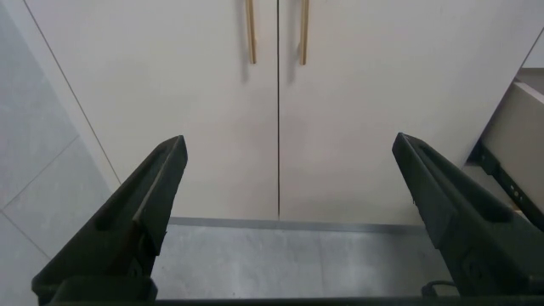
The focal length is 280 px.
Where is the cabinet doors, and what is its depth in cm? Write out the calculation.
Pixel: (357, 102)
Edges: (280, 112), (493, 112)
Size in the image = 493 - 280 = 213 px
Real size ≈ 41.5 cm
Distance from the camera = focal length · real size / size in the image = 280 · 41.5 / 213 = 54.6 cm
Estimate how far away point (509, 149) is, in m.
0.521
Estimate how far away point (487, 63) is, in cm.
47.6
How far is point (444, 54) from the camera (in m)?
0.472
